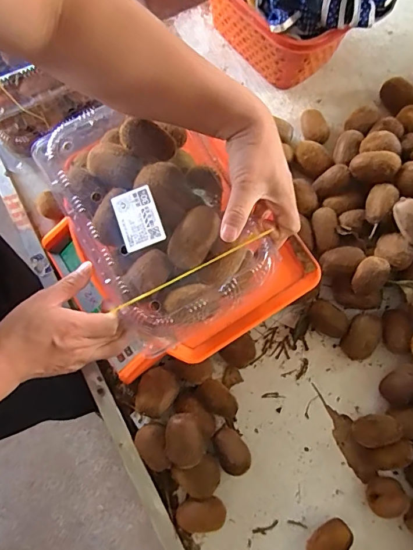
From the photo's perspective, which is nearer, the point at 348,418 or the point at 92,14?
the point at 92,14

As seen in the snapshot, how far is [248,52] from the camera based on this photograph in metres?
0.661

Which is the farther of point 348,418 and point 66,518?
point 66,518

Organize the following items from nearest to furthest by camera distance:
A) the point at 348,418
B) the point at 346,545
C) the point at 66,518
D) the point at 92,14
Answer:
the point at 92,14
the point at 346,545
the point at 348,418
the point at 66,518

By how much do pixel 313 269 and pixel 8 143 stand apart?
1.478 ft

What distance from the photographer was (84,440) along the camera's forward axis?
1268 millimetres

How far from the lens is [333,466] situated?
554 millimetres

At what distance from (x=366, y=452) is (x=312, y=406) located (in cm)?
8.7

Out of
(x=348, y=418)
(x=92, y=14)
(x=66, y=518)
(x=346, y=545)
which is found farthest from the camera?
(x=66, y=518)

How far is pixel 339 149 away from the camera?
62.2 centimetres

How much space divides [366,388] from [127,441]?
0.331 metres

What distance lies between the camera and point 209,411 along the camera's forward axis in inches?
21.16

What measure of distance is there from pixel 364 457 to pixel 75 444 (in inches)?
38.46

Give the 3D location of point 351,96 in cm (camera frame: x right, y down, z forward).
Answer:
(23.5, -28.9, 67.7)

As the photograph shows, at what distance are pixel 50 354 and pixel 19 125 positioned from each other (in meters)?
0.343

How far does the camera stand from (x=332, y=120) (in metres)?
0.669

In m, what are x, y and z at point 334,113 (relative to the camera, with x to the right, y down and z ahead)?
(0.205, -0.259, 0.668)

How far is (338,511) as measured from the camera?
0.541 meters

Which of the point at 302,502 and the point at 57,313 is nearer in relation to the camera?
the point at 57,313

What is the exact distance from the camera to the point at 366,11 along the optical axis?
54.2 cm

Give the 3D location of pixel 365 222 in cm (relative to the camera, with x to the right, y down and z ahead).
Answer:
(22.2, -7.4, 58.5)

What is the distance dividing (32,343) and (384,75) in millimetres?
662

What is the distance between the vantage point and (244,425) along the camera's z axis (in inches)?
22.17
